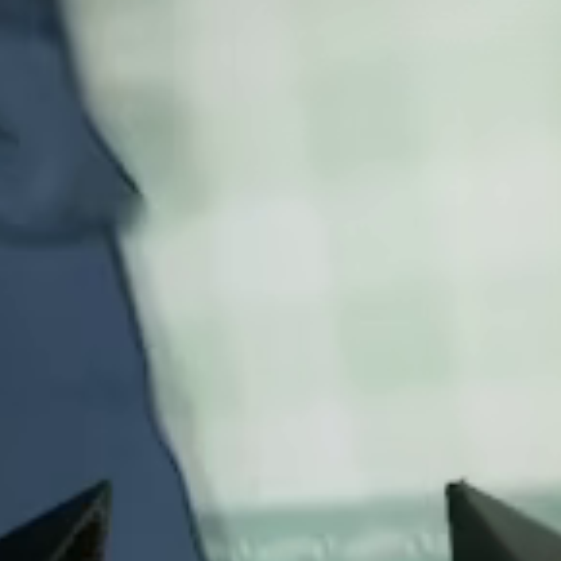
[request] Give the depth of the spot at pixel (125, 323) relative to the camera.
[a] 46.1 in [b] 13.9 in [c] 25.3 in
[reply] [b]
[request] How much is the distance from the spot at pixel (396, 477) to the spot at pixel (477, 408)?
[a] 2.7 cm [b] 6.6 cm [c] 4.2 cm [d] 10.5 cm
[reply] [c]
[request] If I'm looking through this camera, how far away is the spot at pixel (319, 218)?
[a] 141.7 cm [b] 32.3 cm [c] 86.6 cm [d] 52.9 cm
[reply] [b]
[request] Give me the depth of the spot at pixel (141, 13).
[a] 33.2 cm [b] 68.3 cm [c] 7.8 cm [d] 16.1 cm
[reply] [a]
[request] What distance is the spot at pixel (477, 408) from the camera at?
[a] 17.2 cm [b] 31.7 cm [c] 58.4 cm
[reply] [b]
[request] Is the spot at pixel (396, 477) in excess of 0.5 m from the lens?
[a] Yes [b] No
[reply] [b]
